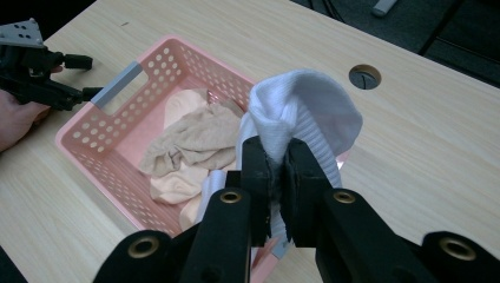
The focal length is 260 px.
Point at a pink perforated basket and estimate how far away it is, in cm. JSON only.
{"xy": [105, 138], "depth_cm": 36.5}
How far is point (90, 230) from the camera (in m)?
0.345
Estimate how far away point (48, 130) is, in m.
0.417
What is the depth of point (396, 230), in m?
0.311
